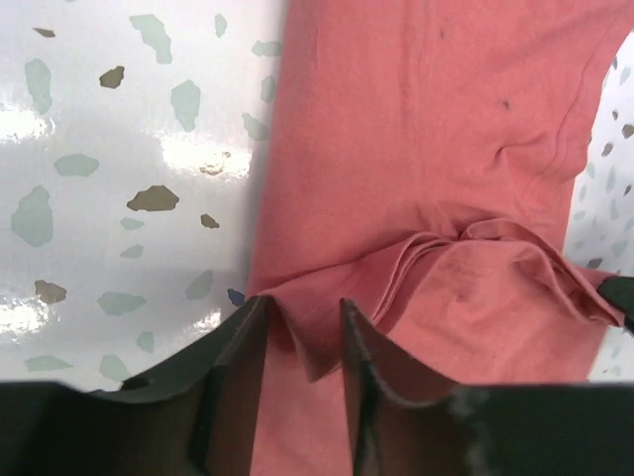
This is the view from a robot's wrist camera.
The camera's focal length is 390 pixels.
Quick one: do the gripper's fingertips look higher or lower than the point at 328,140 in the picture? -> lower
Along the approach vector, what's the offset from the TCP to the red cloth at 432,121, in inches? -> 3.9 inches
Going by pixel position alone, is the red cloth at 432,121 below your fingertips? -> no
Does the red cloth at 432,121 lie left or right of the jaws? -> right
